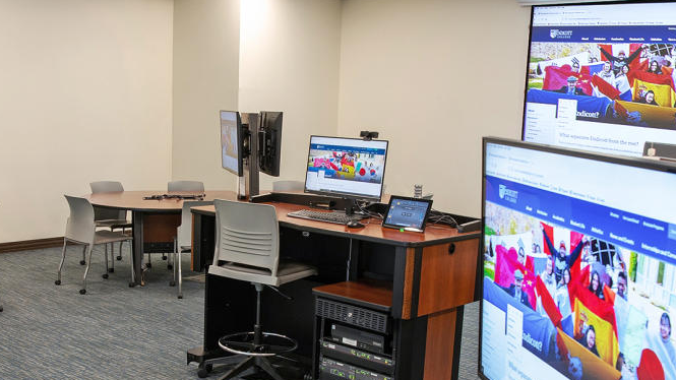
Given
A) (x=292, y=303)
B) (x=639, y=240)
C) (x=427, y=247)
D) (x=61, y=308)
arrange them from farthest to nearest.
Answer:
(x=61, y=308)
(x=292, y=303)
(x=427, y=247)
(x=639, y=240)

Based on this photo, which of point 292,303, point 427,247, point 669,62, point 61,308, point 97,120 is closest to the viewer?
point 427,247

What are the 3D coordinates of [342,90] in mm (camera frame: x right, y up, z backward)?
(32, 1269, -10168)

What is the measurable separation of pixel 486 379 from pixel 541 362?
11.4 inches

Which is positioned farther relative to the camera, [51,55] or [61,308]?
[51,55]

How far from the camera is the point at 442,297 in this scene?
4.20m

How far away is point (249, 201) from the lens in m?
5.50

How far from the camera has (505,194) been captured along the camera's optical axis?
5.42 ft

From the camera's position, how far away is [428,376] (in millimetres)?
4281

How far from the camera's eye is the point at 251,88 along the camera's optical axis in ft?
29.3

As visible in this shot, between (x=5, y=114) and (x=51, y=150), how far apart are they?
68 centimetres

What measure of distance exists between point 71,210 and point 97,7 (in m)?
3.13

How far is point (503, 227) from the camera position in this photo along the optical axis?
167 cm

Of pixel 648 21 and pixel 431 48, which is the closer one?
pixel 648 21

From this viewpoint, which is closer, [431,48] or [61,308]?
[61,308]

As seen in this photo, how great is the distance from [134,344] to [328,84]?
18.0ft

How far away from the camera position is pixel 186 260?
8.21m

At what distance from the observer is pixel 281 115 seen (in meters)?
5.67

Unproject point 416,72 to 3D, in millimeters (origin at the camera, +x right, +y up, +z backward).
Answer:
(899, 1371, -9406)

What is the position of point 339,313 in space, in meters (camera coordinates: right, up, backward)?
(0.00, -0.68, -4.24)

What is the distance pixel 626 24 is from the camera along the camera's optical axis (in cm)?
786

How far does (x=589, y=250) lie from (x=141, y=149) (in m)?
8.66

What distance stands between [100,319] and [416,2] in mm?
5472
